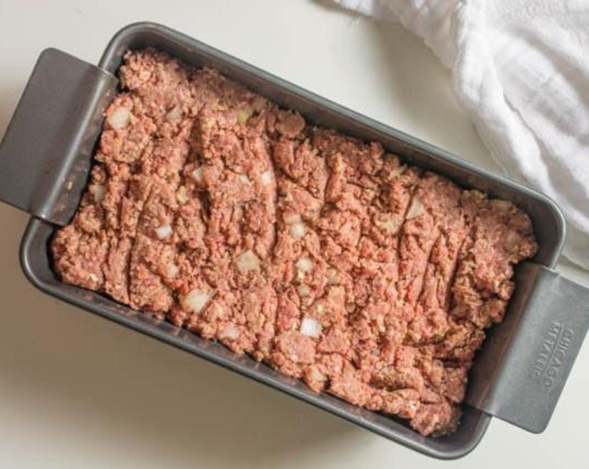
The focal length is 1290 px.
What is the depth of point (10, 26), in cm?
67.0
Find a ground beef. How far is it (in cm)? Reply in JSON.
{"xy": [291, 240], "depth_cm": 62.6}
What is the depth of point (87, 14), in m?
0.671
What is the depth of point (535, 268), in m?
0.611
